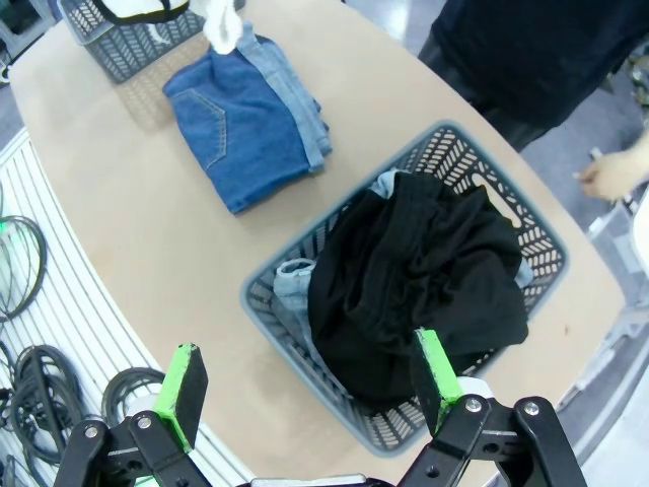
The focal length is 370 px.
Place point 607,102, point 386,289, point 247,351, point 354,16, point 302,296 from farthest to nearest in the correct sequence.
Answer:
1. point 607,102
2. point 354,16
3. point 247,351
4. point 302,296
5. point 386,289

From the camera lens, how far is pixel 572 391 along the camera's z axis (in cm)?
128.4

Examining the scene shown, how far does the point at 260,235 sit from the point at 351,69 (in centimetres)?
30.0

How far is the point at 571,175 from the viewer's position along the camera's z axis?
1502 mm

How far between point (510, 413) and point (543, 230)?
0.346 metres

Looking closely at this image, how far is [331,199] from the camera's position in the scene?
48.8cm

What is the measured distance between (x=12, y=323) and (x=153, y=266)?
457 millimetres

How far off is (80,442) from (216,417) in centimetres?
39.2

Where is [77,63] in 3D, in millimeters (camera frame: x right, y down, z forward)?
(-478, -363, 531)

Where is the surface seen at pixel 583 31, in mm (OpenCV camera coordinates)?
(397, -337, 391)

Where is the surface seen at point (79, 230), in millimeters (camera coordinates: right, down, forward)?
(-366, -30, 466)

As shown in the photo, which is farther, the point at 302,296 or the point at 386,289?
the point at 302,296

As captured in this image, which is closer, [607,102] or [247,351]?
[247,351]

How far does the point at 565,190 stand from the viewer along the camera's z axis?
4.860ft

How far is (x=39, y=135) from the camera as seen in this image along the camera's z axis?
498 millimetres

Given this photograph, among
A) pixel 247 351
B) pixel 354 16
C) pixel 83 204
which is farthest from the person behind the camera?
pixel 354 16

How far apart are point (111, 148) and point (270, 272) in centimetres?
36.0

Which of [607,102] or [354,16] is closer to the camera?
[354,16]

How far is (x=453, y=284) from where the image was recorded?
333 millimetres

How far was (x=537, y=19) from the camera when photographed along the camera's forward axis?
0.430m

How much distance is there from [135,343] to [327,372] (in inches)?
14.37

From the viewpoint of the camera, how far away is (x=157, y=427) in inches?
3.33

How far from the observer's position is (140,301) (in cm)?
45.0
